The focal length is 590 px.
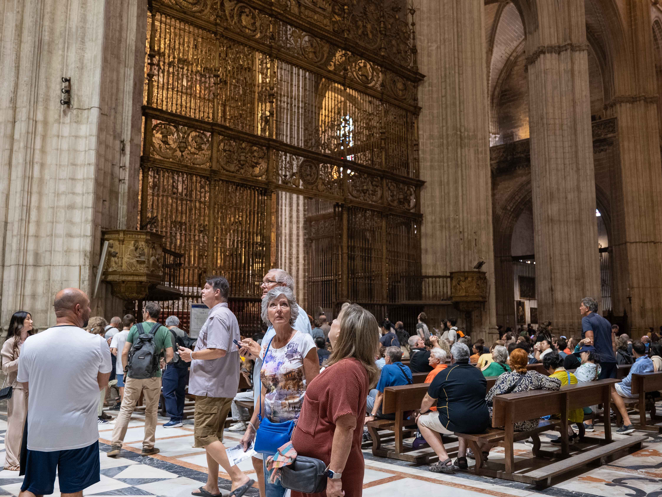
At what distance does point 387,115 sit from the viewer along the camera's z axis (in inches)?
655

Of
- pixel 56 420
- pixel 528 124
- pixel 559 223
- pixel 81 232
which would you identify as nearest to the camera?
pixel 56 420

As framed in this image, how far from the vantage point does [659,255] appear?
81.2 ft

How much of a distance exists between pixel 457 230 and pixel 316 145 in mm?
4980

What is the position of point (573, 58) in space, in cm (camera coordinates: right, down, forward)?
(883, -690, 2142)

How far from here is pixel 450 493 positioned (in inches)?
184

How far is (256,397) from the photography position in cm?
372

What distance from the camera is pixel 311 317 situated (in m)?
13.2

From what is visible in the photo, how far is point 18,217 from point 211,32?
585 cm

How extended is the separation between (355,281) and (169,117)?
630 centimetres

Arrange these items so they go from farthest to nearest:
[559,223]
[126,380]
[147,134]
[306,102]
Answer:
[559,223] > [306,102] > [147,134] > [126,380]

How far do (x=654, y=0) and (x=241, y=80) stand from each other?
1010 inches

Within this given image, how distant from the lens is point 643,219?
2494 cm

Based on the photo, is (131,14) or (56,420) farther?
(131,14)

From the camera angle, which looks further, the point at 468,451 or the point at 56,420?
the point at 468,451

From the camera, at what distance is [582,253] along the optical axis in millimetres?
20608

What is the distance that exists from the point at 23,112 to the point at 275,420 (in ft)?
26.5

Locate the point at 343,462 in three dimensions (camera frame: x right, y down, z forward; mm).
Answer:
(53, 933, 2565)

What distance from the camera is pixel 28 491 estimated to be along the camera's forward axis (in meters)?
2.91

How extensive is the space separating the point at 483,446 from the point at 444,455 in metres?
0.37

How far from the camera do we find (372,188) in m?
16.0

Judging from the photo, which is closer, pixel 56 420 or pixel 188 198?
pixel 56 420

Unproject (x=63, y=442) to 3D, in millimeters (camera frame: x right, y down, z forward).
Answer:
(-1329, 962, 2917)
